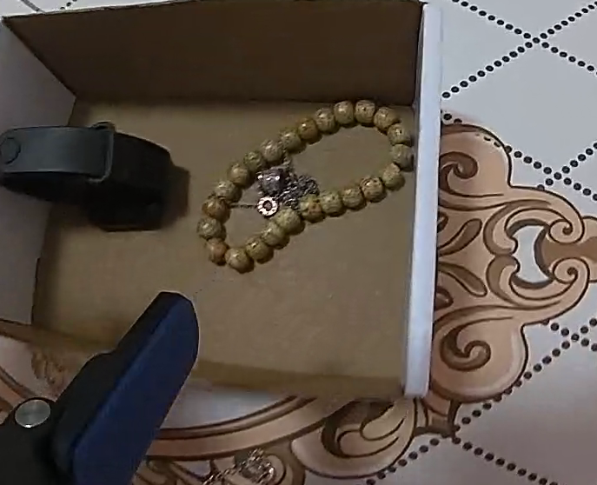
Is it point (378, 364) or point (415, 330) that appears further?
point (378, 364)

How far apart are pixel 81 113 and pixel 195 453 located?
0.531ft

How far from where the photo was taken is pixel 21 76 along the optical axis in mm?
202

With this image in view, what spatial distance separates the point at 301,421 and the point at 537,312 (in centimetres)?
10.0

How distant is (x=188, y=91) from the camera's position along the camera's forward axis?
22.5 centimetres

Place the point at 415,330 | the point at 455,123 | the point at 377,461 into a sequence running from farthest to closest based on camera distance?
the point at 455,123 > the point at 377,461 > the point at 415,330

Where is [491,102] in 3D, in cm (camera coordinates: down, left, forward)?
(-5.9, -8.2, 21.2)

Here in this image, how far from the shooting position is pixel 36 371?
22.4cm

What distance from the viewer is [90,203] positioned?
0.737ft

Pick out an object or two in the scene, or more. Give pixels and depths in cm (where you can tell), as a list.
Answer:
- open cardboard box (211, 42): 18.6 cm
- beaded bracelet (315, 179)
- table (593, 42): 20.9 cm
- black band (80, 166)

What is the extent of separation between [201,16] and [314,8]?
41 mm

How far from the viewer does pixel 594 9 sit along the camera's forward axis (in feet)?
0.70

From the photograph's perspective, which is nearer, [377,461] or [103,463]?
[103,463]

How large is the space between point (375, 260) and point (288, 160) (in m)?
0.05

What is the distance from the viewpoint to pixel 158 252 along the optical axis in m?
0.22

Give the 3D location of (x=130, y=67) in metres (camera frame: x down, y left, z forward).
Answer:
(-0.069, 0.073, 0.209)

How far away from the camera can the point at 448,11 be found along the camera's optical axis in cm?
22.5

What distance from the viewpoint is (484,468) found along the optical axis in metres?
0.18
